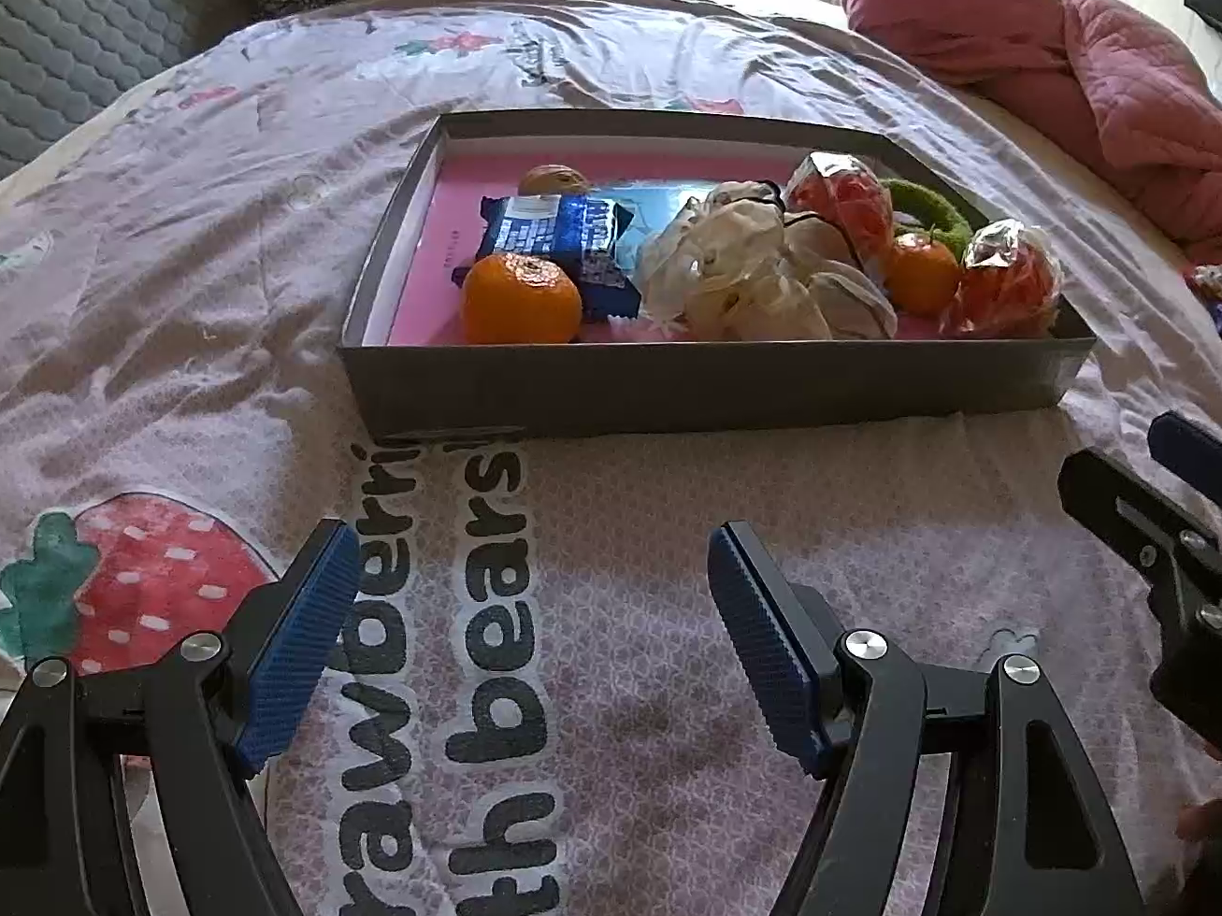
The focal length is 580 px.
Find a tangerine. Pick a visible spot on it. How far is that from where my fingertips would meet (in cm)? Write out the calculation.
Where the fingertips would meet: at (538, 527), depth ~ 13.1 cm
Tangerine: at (514, 298), depth ~ 17.8 cm
Forward = object depth - fingertip depth = 17.8 - 13.1 = 4.7 cm
Right of the fingertips ~ -0.8 cm
Down from the fingertips ~ -5.9 cm
Total distance = sqrt(forward**2 + right**2 + down**2) = sqrt(4.7**2 + (-0.8)**2 + (-5.9)**2) = 7.6 cm
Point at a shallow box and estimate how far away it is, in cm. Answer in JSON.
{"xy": [426, 387], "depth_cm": 16.8}
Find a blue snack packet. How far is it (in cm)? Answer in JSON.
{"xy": [572, 231], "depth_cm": 21.5}
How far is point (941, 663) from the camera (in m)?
0.112
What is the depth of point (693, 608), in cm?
13.3
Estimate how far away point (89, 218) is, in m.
0.299
